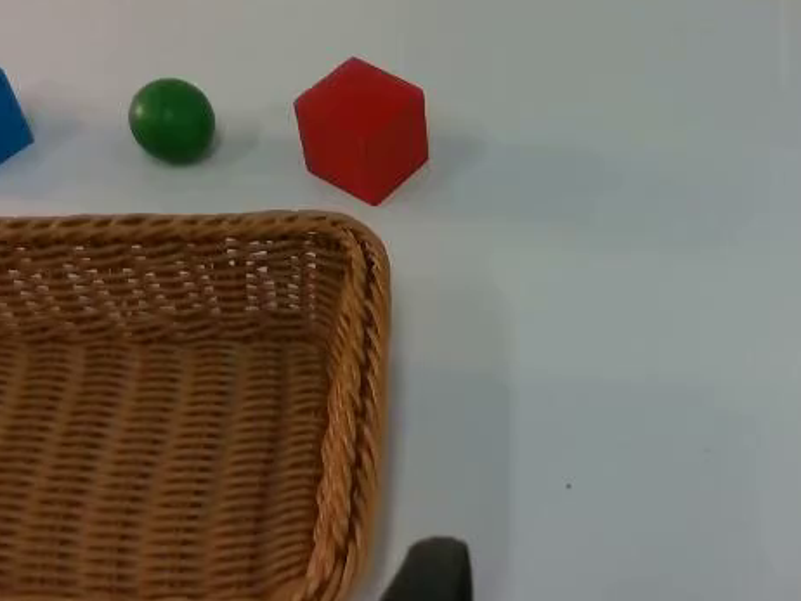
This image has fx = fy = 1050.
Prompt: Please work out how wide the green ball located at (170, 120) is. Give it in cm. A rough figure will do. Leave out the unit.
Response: 4

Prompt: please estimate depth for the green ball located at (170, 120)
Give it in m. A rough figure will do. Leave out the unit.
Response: 0.55

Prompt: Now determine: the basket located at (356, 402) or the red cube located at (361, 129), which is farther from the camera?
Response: red cube

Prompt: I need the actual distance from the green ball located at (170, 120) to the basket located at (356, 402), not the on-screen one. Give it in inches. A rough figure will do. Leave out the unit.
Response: 9

